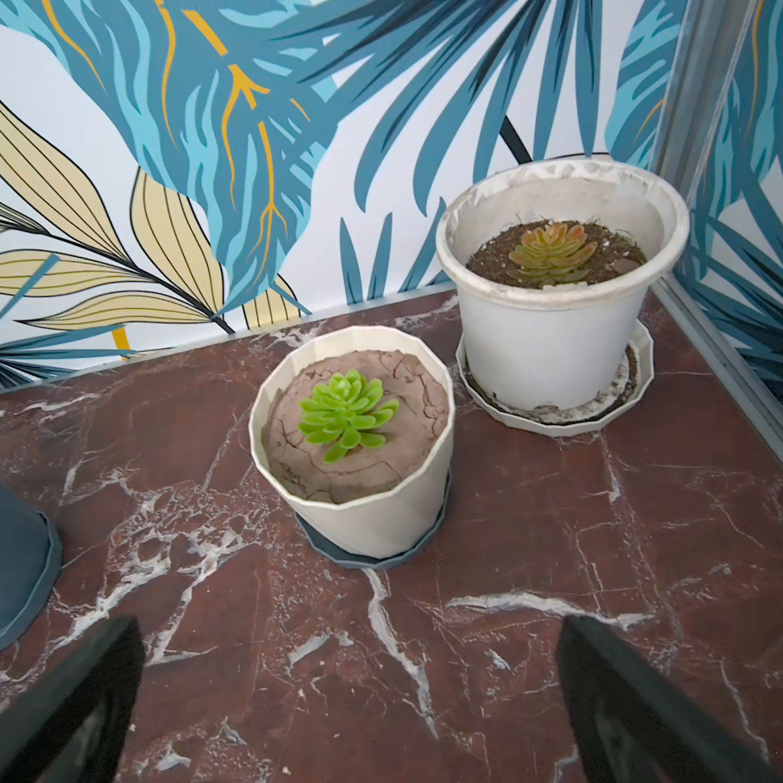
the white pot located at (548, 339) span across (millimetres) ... 161
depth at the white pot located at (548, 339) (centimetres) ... 32.0
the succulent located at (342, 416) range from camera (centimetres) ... 29.3
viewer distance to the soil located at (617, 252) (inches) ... 13.8
